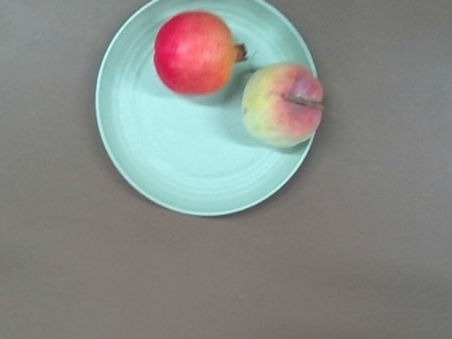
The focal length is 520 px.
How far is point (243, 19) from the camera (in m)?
0.526
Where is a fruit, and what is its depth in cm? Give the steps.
Location: (197, 53)
Endpoints: (165, 23), (226, 84)
Apparent size = √((226 − 165)² + (84 − 23)²) = 86 px
True size ≈ 7.3 cm
Depth = focal length × true size ÷ apparent size = 520 × 7.3 ÷ 86 = 44.1 cm
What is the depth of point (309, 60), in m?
0.521
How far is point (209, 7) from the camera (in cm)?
52.2
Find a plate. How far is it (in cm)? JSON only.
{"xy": [185, 150], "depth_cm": 55.9}
